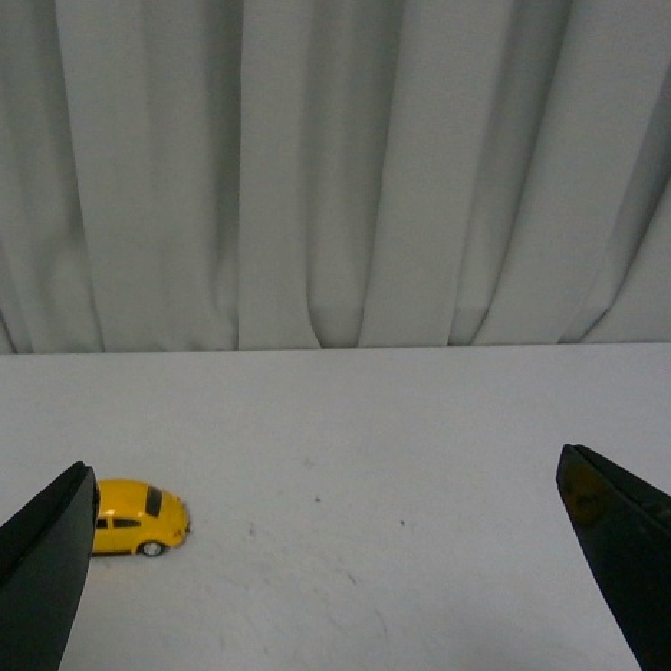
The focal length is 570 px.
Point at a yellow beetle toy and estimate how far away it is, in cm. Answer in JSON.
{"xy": [140, 517], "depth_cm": 35.1}
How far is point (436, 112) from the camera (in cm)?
44.2
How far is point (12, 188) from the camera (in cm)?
48.0
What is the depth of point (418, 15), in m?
0.414
